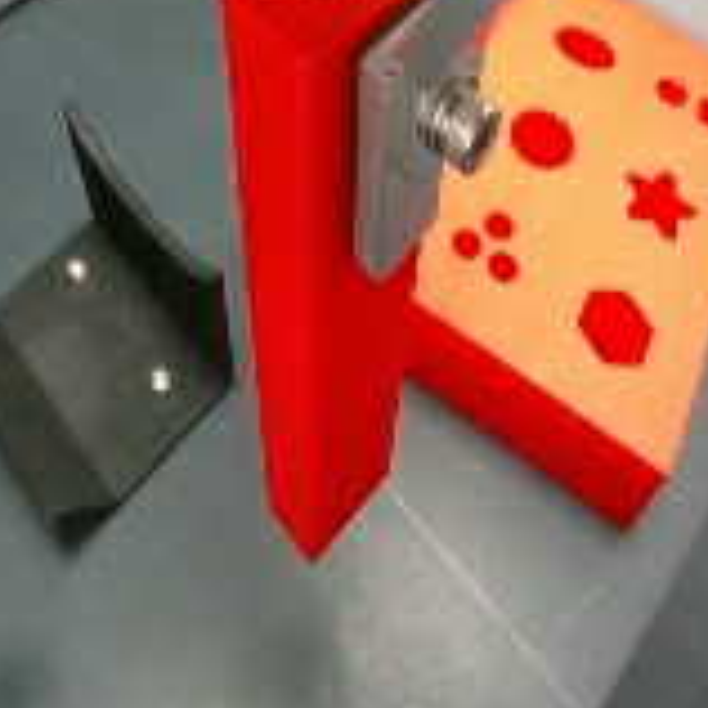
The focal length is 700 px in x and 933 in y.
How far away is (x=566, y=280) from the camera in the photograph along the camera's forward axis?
1.144 ft

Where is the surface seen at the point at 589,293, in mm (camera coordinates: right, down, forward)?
(114, -22, 346)

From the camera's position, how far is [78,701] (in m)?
0.303

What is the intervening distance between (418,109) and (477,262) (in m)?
0.235

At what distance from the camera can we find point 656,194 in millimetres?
375

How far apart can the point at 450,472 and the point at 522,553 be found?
4.5 centimetres

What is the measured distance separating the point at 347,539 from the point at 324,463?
0.138 meters

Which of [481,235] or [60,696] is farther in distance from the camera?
[481,235]

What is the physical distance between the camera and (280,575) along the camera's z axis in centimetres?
33.2

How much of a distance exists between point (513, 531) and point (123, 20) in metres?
0.369

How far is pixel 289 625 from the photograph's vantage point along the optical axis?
323 millimetres

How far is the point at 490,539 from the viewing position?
1.135ft

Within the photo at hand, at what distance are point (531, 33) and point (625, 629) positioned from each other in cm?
25.9

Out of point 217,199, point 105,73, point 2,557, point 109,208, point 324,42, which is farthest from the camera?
point 105,73

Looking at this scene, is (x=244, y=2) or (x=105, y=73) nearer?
(x=244, y=2)

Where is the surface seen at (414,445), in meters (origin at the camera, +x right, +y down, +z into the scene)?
(0.031, 0.035, 0.363)

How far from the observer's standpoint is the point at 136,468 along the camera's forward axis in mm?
342

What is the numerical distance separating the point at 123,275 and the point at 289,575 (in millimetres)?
159

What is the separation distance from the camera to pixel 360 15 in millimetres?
123

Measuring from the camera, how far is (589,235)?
0.361 m

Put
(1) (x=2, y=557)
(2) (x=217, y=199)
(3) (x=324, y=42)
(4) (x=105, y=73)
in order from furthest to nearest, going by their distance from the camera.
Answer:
(4) (x=105, y=73)
(2) (x=217, y=199)
(1) (x=2, y=557)
(3) (x=324, y=42)

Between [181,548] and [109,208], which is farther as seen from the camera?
[109,208]

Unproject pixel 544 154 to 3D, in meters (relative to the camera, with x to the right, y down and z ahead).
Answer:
(0.103, -0.082, 0.382)
